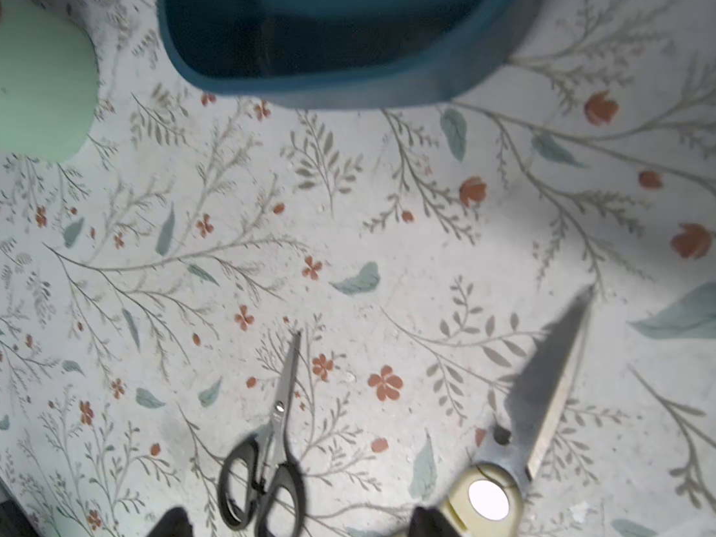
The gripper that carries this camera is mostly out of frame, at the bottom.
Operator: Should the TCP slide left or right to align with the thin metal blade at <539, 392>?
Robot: Right
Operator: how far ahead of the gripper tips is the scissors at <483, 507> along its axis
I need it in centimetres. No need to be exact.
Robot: About 6 cm
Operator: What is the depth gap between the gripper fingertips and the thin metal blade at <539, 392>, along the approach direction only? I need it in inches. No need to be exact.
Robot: About 3 in
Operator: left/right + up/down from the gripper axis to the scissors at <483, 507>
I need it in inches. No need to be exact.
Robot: Right: 3 in / down: 3 in
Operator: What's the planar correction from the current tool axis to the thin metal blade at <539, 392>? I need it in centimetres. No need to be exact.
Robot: Right: 9 cm / down: 3 cm
